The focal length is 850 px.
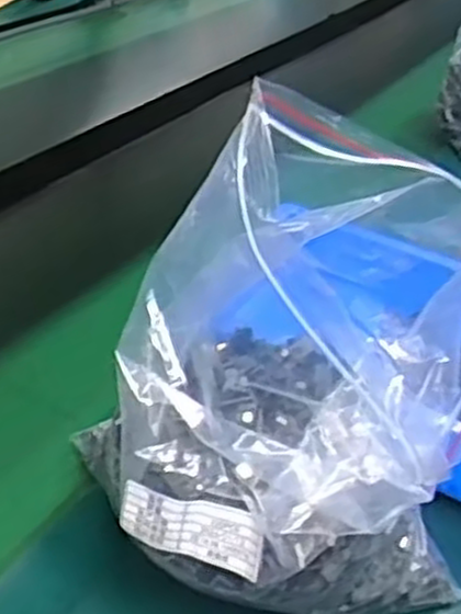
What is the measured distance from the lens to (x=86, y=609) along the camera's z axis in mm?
448

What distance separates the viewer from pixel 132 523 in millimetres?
414

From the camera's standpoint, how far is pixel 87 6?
57.02 inches

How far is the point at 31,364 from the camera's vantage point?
62.1 centimetres

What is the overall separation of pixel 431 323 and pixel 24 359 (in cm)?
31.0

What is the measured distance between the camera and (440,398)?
438 mm

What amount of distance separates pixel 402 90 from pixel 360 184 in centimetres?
90.1

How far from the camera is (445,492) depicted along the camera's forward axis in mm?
570

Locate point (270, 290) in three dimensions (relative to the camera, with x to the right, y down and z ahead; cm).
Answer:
(2.4, -1.1, 54.2)

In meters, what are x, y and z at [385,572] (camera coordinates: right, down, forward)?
(0.084, 0.145, 0.473)

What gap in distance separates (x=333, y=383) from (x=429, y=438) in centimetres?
8.0

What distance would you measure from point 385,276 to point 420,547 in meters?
0.16

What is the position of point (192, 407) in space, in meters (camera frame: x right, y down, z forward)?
(-0.018, 0.047, 0.401)

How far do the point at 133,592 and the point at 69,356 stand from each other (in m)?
0.21

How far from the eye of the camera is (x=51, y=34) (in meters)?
1.27

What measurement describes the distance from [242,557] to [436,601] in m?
0.16

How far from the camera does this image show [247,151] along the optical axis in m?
0.36

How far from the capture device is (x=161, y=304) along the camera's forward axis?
0.41 metres
